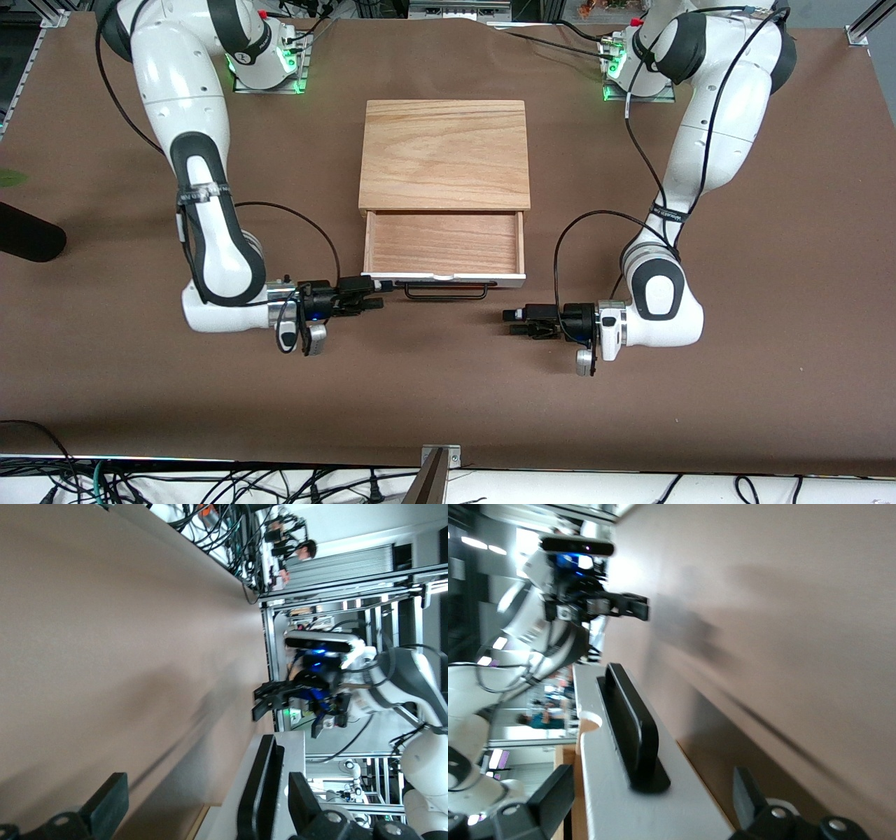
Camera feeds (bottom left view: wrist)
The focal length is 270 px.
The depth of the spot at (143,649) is 34.7 cm.
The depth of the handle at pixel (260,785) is 21.9 cm.
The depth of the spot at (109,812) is 12.7 cm.
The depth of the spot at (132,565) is 33.9 cm.
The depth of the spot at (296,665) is 49.8 cm.
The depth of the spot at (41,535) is 21.9 cm.
